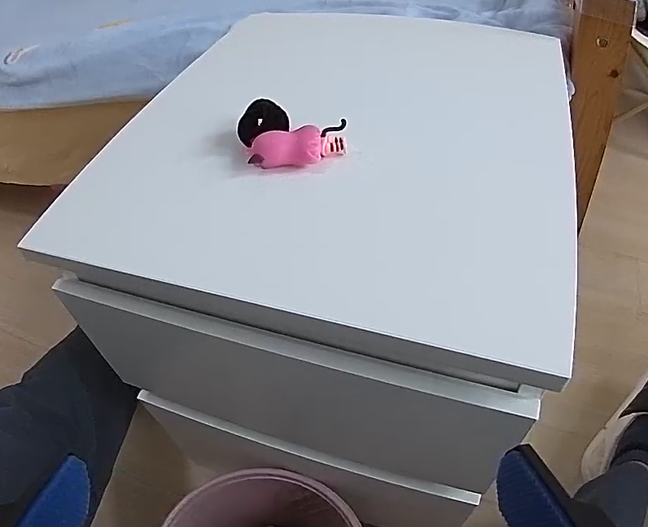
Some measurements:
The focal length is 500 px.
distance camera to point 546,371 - 20.5 cm
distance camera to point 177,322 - 30.2 cm
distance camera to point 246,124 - 32.9 cm
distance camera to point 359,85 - 38.5 cm
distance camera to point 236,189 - 31.1 cm
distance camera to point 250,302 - 25.0 cm
